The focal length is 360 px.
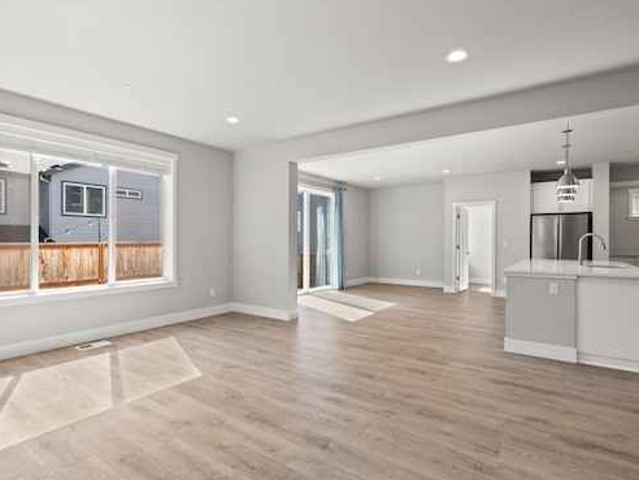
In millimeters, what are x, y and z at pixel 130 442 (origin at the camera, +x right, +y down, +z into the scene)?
(-1157, 1239, 2106)

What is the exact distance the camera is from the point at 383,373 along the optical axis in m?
3.30

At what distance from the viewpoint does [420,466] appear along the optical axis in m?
1.93

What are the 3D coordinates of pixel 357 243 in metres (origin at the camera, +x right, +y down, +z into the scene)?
(1.02, 0.12, 9.80)

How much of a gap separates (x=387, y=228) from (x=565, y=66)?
699 centimetres

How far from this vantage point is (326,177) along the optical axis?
27.6ft

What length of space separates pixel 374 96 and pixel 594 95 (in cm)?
195

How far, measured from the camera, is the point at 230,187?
6011 millimetres

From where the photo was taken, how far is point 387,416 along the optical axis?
2487 mm

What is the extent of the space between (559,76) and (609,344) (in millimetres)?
2551

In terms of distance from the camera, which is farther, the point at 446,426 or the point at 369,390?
the point at 369,390

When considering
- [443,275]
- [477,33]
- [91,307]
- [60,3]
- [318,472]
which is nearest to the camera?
[318,472]

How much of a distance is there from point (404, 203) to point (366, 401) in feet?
25.1

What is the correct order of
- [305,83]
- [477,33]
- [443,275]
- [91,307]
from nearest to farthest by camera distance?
[477,33], [305,83], [91,307], [443,275]

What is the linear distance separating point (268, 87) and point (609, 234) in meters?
7.85

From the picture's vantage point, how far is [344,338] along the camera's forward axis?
4.48 m

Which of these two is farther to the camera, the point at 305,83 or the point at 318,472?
the point at 305,83

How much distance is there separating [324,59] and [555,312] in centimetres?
334

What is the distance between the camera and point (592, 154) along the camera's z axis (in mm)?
6389

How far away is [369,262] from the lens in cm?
1035

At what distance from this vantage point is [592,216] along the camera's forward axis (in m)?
7.17

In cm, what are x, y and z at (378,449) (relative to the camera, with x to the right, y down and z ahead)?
(34, 124, 209)

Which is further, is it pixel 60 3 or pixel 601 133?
pixel 601 133
